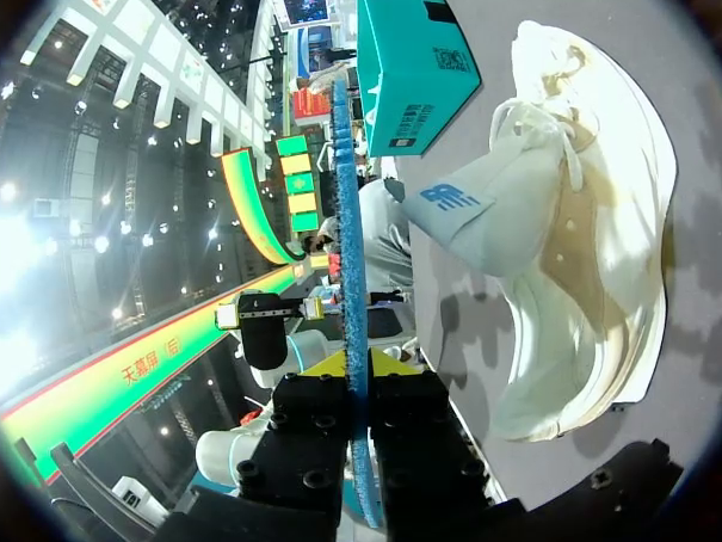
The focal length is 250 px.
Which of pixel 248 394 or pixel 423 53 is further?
pixel 248 394

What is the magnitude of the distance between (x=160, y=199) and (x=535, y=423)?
6461 millimetres

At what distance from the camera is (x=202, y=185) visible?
5.689m

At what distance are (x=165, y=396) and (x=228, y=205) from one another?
572.3 cm

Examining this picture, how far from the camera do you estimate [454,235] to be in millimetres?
90

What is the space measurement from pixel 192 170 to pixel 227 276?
129.03 inches

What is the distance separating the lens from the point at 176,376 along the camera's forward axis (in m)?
4.381

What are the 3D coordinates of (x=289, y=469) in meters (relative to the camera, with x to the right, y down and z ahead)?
(-0.018, 0.051, 0.048)

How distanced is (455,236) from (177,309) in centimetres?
657.4

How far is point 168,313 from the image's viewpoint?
455.5 centimetres

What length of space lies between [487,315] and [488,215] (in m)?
0.325

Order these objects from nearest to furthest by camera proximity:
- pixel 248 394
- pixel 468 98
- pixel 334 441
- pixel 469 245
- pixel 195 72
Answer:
pixel 334 441, pixel 469 245, pixel 468 98, pixel 195 72, pixel 248 394

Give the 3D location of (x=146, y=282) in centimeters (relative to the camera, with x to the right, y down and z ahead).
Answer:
(-455.9, 31.5, 394.6)

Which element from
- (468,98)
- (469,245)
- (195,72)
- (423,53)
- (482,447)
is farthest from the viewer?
(195,72)

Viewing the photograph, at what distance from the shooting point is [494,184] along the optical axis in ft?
0.302

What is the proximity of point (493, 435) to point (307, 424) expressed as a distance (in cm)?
42.0

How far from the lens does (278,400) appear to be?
68mm

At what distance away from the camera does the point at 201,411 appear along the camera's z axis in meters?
4.896

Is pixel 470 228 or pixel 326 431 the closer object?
pixel 326 431

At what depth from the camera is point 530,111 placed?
0.094 m

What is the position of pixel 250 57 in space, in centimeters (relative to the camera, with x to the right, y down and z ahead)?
(-408.1, -770.3, 608.8)

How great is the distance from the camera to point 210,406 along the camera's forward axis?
5.288m

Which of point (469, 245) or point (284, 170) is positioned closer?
point (469, 245)
